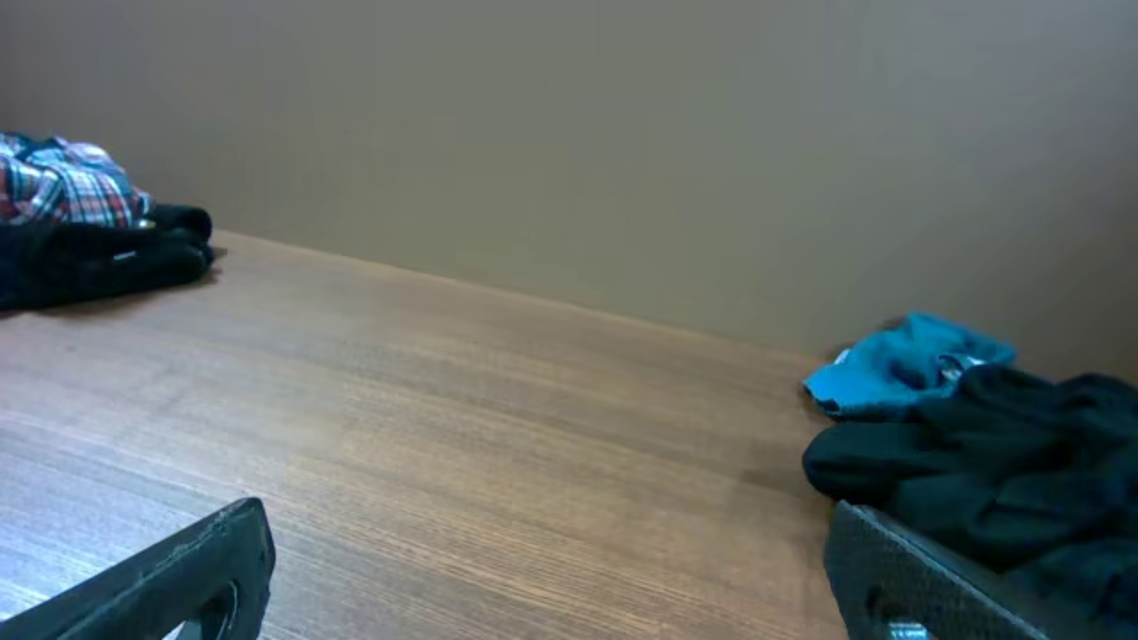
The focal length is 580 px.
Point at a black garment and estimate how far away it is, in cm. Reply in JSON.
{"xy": [68, 264], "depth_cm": 51.0}
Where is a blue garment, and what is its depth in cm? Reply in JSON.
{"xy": [902, 367], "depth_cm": 52.5}
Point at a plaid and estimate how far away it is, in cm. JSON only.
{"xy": [64, 185], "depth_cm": 51.0}
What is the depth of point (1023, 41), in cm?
46.1
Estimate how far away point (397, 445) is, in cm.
39.9
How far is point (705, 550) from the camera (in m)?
0.344
